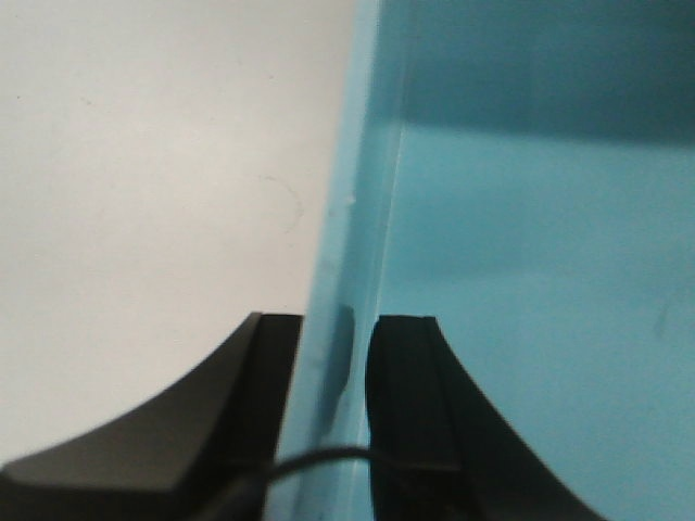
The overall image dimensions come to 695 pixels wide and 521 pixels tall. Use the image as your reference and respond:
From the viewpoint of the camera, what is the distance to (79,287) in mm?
246

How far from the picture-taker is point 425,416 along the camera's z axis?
0.080 metres

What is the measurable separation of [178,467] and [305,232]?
188 millimetres

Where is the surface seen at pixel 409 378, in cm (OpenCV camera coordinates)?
(1.2, 2.3, 8.9)

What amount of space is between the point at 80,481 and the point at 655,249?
206 mm

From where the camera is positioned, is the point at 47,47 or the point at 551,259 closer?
the point at 551,259

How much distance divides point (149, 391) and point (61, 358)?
42 millimetres

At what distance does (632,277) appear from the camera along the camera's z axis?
0.655 ft

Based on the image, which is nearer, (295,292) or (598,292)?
(598,292)

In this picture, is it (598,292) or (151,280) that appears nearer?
(598,292)

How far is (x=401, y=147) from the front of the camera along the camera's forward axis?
222mm

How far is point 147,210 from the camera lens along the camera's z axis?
251 mm

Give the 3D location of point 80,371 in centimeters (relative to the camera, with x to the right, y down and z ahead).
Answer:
(-11.3, 6.0, 24.1)

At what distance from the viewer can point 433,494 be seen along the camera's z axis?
2.70 inches

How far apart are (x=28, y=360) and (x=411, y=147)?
19.3cm

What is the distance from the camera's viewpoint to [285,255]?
24.6 cm

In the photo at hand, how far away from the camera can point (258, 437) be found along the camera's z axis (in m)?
0.076

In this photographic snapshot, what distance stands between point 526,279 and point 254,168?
0.131 meters

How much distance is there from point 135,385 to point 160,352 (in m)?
0.018

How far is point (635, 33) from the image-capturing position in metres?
0.204

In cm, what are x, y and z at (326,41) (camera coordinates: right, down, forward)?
(-0.4, -9.4, 26.0)
